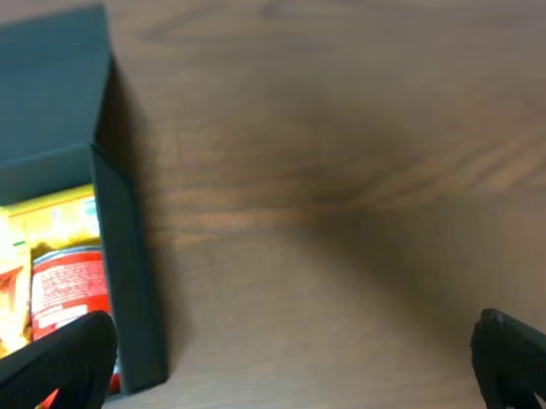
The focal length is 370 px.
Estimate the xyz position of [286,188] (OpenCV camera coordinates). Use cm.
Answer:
(1.4, -1.5, 35.6)

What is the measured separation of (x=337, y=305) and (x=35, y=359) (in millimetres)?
272

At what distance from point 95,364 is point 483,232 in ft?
1.114

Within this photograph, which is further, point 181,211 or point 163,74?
point 163,74

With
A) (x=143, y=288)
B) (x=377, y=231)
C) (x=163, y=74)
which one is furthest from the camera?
(x=163, y=74)

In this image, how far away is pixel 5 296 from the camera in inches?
10.42

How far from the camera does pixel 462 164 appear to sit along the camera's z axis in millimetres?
358

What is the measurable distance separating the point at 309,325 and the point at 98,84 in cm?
33.0

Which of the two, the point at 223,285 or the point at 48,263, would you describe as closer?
the point at 48,263

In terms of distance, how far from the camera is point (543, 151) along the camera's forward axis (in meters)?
0.361

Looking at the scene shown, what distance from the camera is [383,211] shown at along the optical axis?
1.129ft

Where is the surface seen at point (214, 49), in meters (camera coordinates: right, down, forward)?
(-0.065, -0.172, 0.417)

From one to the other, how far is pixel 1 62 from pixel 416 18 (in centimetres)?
47.0

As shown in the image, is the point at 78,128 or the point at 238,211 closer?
the point at 238,211

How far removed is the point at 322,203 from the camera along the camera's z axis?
349mm

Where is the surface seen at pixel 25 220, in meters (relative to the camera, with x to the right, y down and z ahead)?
(-0.188, 0.012, 0.291)

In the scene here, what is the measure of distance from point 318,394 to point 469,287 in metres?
0.158

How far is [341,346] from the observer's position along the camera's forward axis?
30.4 cm

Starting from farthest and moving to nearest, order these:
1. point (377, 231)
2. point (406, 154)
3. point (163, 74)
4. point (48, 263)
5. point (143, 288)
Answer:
point (163, 74) > point (406, 154) > point (377, 231) > point (143, 288) > point (48, 263)

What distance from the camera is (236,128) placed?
1.251ft

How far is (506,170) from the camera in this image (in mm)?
354

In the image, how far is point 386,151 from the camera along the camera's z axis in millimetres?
366

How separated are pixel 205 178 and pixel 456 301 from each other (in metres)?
0.253
